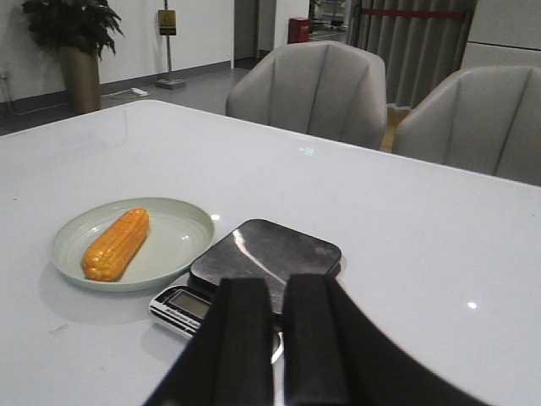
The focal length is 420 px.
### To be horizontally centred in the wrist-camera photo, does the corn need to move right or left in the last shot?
right

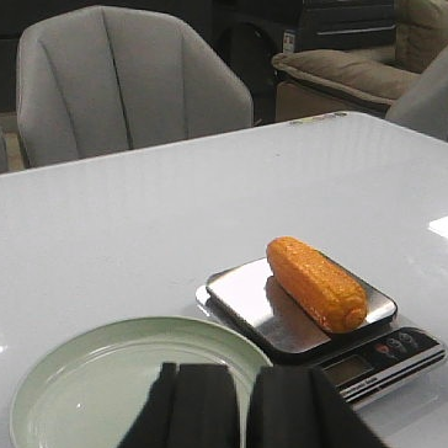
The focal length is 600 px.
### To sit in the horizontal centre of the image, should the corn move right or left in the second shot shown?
left

